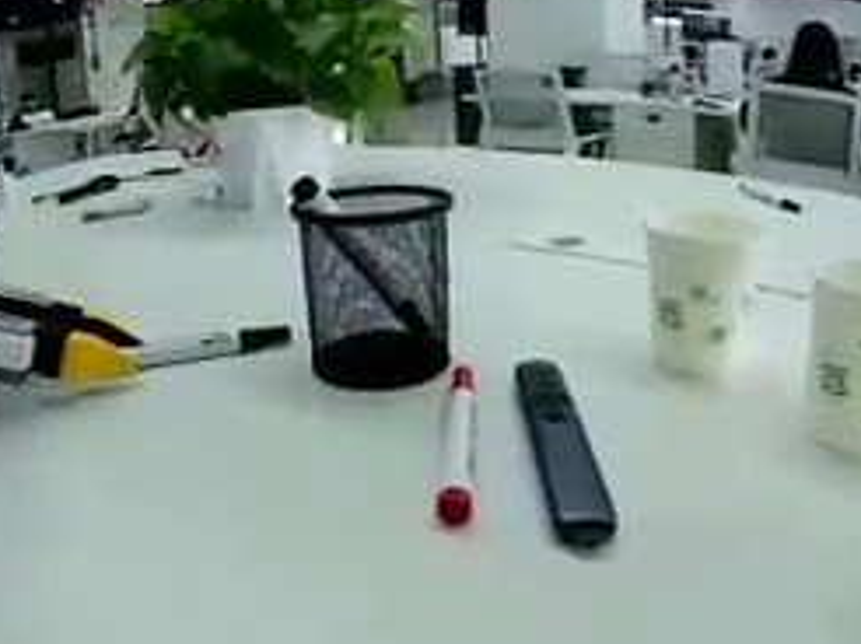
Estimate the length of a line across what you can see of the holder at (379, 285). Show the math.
Actual span: about 7.9 cm
Opposite edges: (304, 282), (451, 286)
Apparent span = sqrt((451 - 304)^2 + (286 - 282)^2) = 147 px
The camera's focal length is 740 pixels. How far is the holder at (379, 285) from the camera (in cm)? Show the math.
Depth = focal length * actual span / apparent span = 740 * 7.9 / 147 = 39.8 cm
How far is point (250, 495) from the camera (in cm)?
31.5
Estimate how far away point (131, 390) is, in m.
0.43
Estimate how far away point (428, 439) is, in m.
0.35
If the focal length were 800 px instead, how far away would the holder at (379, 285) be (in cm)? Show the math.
Depth = focal length * actual span / apparent span = 800 * 7.9 / 147 = 43.0 cm
